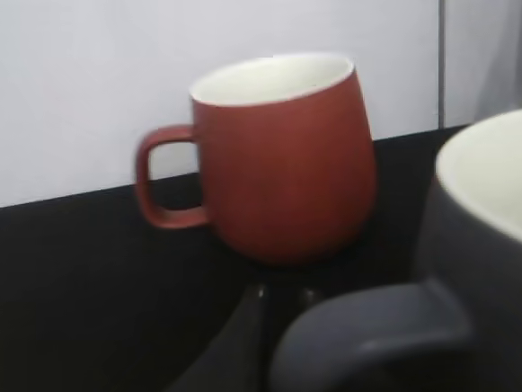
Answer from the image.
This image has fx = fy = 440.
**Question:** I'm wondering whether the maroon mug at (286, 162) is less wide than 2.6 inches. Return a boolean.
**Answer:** false

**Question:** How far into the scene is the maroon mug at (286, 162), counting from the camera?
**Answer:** About 7.0 inches from the camera.

